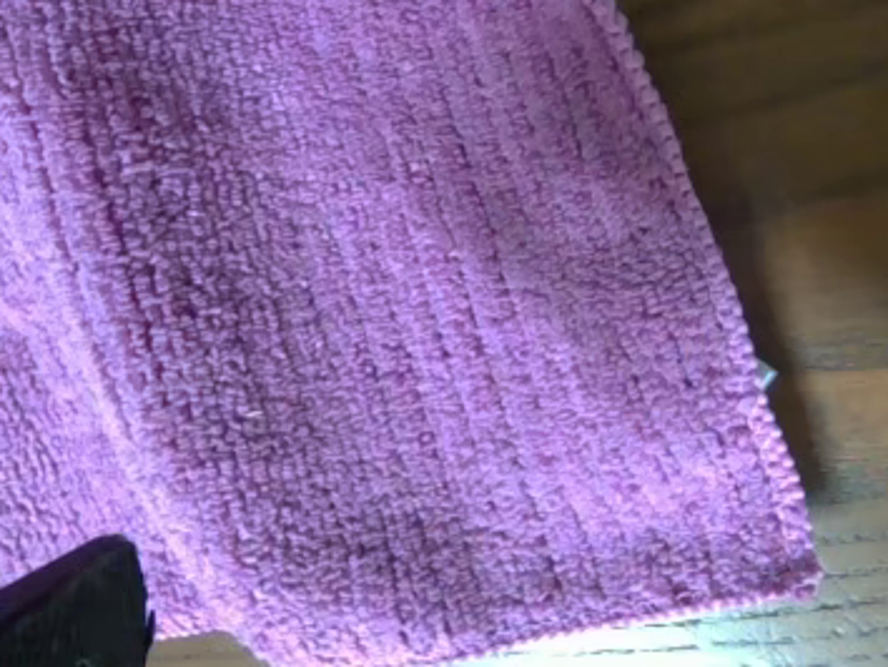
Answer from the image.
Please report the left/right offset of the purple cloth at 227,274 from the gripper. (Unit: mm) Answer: left by 51 mm
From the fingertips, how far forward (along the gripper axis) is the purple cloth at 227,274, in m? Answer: 0.058 m
